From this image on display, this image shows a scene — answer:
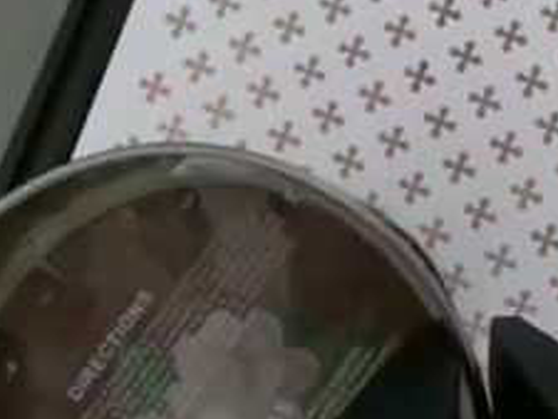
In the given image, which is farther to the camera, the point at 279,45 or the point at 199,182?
the point at 279,45

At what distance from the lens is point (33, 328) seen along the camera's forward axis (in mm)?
124

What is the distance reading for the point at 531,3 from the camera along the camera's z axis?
6.67 inches

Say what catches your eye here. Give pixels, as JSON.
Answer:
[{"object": "grey glass cup", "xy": [174, 348]}]

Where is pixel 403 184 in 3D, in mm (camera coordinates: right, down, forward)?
(27, -5, 174)

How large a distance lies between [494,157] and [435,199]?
0.052ft

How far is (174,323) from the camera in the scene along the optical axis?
0.12 metres

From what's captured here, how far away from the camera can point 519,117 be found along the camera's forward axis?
169mm

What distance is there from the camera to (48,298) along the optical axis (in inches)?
4.85

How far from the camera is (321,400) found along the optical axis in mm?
115

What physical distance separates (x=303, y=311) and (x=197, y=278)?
0.02 meters

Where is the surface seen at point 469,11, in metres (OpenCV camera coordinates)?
(0.042, -0.043, 0.172)

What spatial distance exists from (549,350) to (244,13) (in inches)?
4.53

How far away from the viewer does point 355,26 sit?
0.577ft

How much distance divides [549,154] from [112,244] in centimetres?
9.6

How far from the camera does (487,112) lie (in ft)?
0.56

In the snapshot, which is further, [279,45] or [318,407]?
[279,45]
